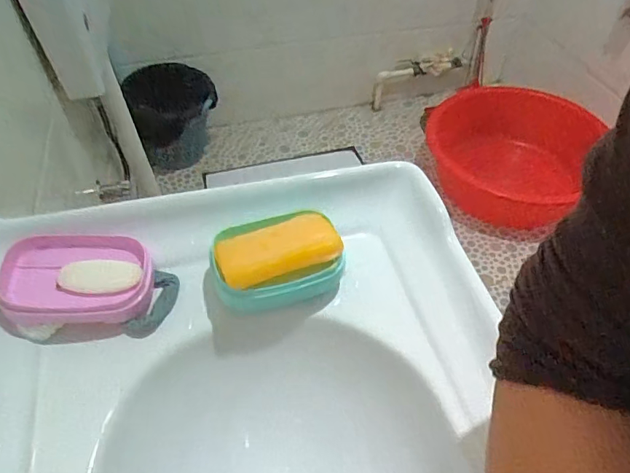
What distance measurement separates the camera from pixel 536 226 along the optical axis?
4.496ft

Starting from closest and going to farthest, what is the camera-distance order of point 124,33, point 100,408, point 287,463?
point 100,408
point 287,463
point 124,33

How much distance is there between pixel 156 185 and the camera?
129.6 centimetres

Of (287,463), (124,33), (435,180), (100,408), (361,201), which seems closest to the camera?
(100,408)

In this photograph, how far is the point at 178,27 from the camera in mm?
1305

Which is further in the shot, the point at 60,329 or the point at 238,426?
the point at 238,426

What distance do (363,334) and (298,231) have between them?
115 millimetres

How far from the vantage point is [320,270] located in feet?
1.348

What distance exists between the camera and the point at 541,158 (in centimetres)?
159.6

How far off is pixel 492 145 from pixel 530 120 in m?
0.168

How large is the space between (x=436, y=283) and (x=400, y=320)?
0.182ft

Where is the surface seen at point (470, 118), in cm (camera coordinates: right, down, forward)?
(51.2, -38.9, 154.7)

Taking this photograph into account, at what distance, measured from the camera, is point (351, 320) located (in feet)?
1.429

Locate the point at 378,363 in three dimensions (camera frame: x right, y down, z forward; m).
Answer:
(0.060, 0.120, 0.439)

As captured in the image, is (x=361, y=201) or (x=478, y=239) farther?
(x=478, y=239)

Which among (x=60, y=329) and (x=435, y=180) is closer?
(x=60, y=329)

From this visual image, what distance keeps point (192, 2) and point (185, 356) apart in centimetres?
105.8

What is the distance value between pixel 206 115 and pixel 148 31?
278 mm

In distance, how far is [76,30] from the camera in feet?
2.482

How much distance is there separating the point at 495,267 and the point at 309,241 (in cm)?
102.9

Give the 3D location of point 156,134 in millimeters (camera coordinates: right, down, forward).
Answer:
(-460, -297, 1367)

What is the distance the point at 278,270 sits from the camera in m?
0.398

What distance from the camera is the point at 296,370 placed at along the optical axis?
0.444 m
